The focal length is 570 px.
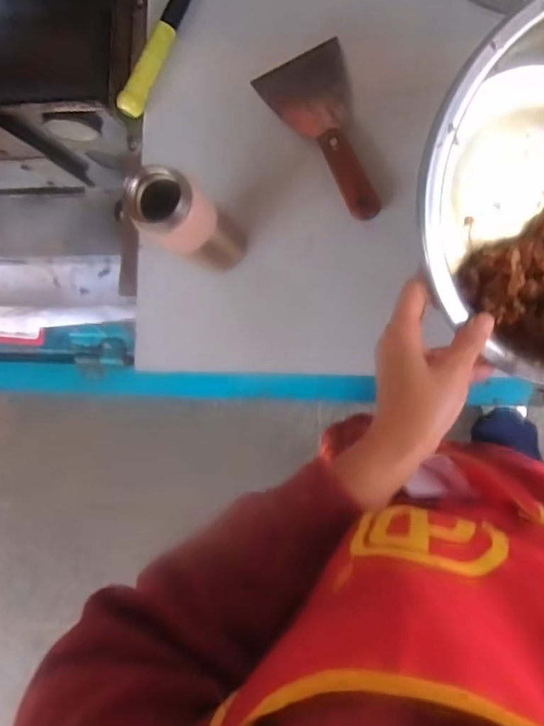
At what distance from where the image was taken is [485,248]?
0.487 metres

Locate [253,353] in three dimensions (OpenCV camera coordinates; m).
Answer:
(-0.018, -0.010, 0.578)

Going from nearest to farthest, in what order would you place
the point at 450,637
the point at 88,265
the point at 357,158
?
the point at 450,637, the point at 357,158, the point at 88,265

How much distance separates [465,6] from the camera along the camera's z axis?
1.707 feet

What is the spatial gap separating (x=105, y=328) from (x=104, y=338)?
0.015 metres

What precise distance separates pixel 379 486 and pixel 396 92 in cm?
38.8

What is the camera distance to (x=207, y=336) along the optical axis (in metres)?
0.569

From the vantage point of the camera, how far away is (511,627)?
225mm

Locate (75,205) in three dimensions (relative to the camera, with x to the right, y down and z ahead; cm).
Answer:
(-27.2, -22.1, 81.5)

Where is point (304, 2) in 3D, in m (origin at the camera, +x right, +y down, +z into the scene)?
(0.033, -0.361, 0.561)

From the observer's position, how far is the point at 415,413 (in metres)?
0.347

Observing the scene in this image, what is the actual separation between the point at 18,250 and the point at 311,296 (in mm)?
543

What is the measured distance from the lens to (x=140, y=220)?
1.426ft

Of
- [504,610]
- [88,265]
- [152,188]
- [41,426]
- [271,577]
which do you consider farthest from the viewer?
[41,426]

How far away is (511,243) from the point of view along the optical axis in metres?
0.478

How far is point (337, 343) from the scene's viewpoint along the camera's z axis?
0.567 metres

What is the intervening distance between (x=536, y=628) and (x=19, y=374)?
91.9 cm

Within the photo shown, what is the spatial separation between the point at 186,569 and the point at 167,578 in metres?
0.012

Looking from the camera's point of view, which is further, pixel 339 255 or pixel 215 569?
pixel 339 255

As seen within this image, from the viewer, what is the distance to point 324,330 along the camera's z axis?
1.861 ft

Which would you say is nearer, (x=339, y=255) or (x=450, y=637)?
(x=450, y=637)

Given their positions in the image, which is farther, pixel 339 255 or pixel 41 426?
pixel 41 426

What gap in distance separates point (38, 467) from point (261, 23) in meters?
1.276
